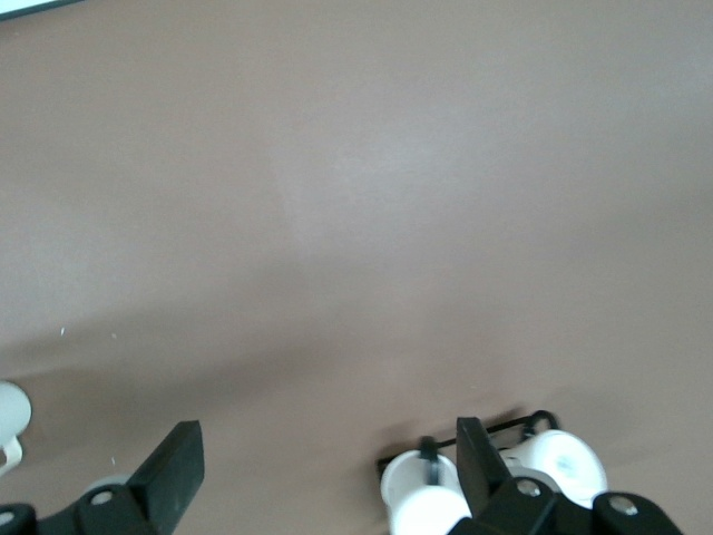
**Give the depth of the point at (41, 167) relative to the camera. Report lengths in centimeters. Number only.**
52

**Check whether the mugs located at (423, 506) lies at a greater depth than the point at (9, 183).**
Nope.

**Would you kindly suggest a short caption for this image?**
White objects on a plain beige surface

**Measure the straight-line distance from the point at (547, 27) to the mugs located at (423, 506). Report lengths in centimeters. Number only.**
58

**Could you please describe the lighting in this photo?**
The lighting is soft and rather dim, with a faint glow on the surface and some blurry shadows.

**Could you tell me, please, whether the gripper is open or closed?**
The gripper is open, with a clear gap between its two black fingers.

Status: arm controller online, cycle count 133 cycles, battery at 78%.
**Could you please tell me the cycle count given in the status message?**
The cycle count is 133 cycles.

